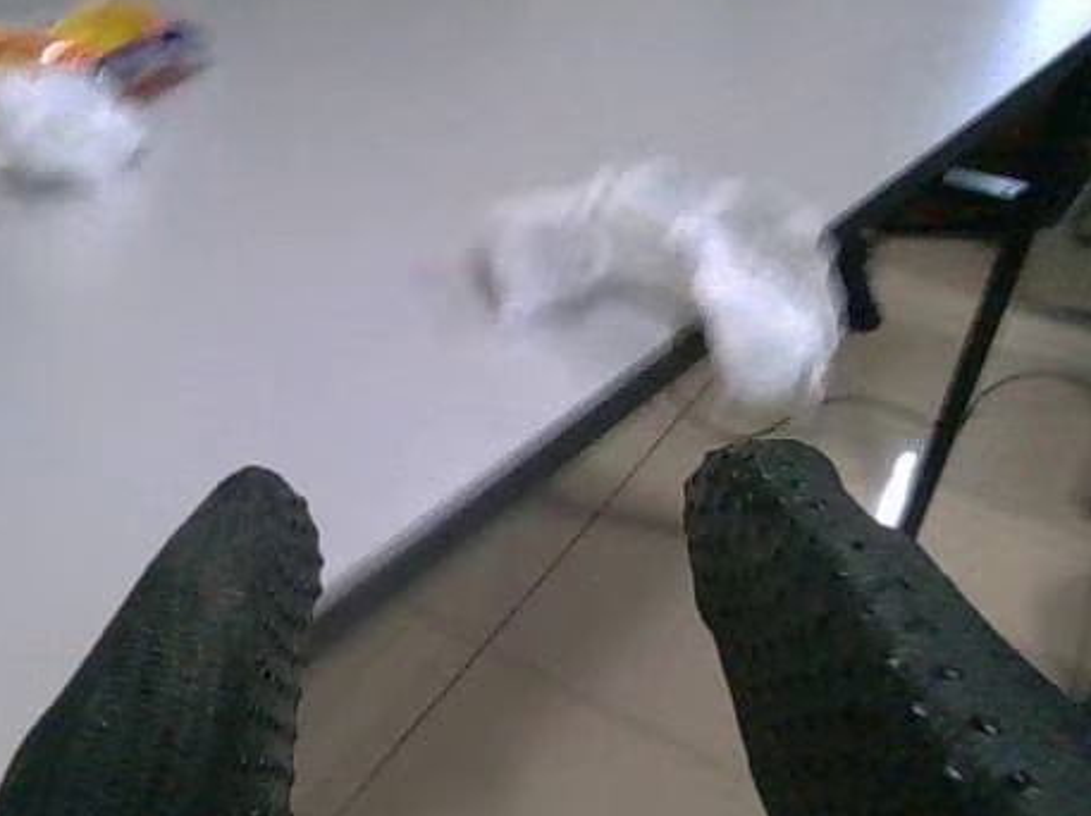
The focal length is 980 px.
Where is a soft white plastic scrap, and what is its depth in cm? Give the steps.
Location: (724, 254)
Edge pixels: (505, 201), (838, 331)
Apparent size = sqrt((838 - 505)^2 + (331 - 201)^2) = 357 px
Actual size ≈ 11.4 cm
Distance = focal length * actual size / apparent size = 980 * 11.4 / 357 = 31.3 cm
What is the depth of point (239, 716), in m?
0.07
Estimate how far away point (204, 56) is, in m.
0.54
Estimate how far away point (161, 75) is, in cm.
49.8
